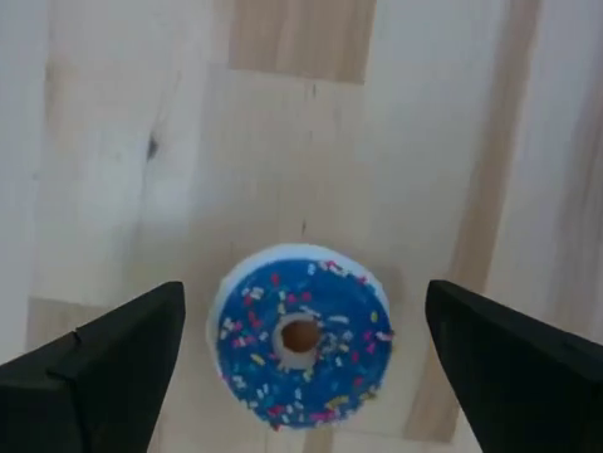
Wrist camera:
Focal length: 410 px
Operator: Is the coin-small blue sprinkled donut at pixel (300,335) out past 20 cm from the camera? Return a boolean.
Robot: false
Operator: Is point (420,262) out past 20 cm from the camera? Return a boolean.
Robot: false
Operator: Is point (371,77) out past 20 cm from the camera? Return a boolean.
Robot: false
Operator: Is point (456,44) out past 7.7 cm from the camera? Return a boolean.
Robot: true
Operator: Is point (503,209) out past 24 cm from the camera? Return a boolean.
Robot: false
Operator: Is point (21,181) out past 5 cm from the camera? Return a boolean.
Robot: true
